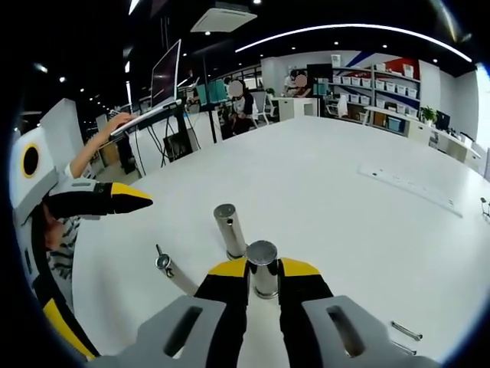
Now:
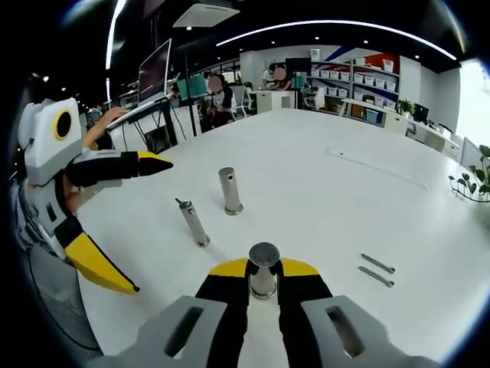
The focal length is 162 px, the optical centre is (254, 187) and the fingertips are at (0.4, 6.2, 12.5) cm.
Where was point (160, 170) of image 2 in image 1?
[140, 207]
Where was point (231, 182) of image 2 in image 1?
[232, 225]
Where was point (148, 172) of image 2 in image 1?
[125, 209]
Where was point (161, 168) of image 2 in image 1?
[140, 205]
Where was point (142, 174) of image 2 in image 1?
[118, 211]
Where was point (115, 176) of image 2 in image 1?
[92, 212]
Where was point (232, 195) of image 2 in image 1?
[237, 239]
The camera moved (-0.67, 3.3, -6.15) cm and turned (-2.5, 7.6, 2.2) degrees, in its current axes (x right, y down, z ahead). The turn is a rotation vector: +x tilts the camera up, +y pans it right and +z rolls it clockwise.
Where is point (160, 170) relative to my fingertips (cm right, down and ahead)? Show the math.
Same point in image 1: (140, 207)
Lens distortion: too large to triangulate
Estimated depth ≈ 17.2 cm
Right of the camera ≈ -11.4 cm
Down from the camera ≈ -2.0 cm
From the fingertips = (right, down, depth) - fingertips = (-11.4, -2.0, 17.2) - (0.4, 6.2, 12.5) = (-11.8, -8.2, 4.7) cm
Between the fingers? no
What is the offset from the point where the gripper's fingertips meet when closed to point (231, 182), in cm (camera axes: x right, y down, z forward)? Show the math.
Same point in image 1: (232, 225)
Lens distortion: small
With the camera's turn undone = (232, 225) rotated by (2.5, -7.6, -2.2) degrees = (211, 220)
Disparity in y = 220 - 182 = 38 px
Pixels from centre = 220 - 187 = 33 px
Depth = (focal length · move down - pixels from centre · move ahead) / disparity = (162 · 3.3 - 33 · (-6.15)) / 38 = (534.6 - (-202.95)) / 38 = 737.55 / 38 = 19.4 cm
Right of the camera = (x - centre x) · depth / focal length = (231 - 254) · 19.4 / 162 = -2.8 cm
Down from the camera = (y - centre y) · depth / focal length = (182 - 187) · 19.4 / 162 = -0.6 cm
From the fingertips = (right, down, depth) - fingertips = (-2.8, -0.6, 19.4) - (0.4, 6.2, 12.5) = (-3.2, -6.8, 6.9) cm
Between the fingers? no
